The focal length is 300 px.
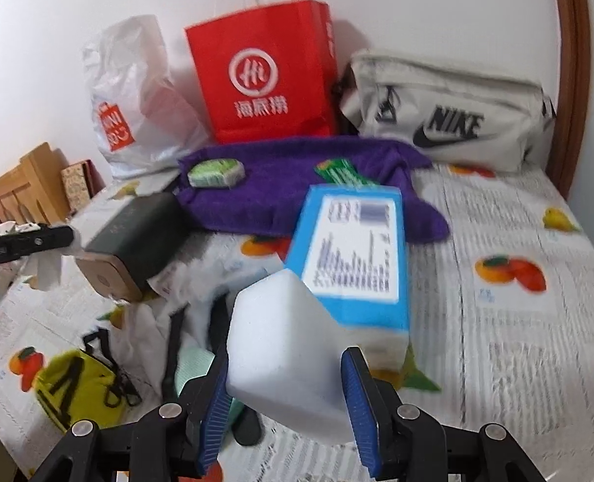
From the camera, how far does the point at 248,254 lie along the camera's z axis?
31.7 cm

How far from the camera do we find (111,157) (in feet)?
1.78

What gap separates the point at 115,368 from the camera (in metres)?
0.21

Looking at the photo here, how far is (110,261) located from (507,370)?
35.7 cm

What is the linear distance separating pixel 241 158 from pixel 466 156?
0.37 metres

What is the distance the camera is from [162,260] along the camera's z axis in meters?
0.31

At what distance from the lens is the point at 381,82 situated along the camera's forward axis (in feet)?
1.36

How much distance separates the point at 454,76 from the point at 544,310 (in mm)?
360

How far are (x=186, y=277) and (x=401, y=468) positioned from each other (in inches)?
10.25

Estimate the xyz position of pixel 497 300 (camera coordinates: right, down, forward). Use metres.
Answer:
(0.182, 0.048, 0.225)

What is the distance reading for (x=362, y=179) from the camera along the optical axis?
1.237 feet

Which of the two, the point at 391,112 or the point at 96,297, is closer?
the point at 96,297

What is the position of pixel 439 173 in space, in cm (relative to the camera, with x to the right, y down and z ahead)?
(21.7, -10.9, 41.9)

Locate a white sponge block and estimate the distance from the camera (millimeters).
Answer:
(287, 351), 90 millimeters

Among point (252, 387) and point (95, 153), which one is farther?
point (95, 153)

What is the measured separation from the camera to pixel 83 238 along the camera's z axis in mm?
415

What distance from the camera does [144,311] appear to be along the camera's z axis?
0.24 metres

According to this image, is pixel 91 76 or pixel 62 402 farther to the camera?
pixel 91 76
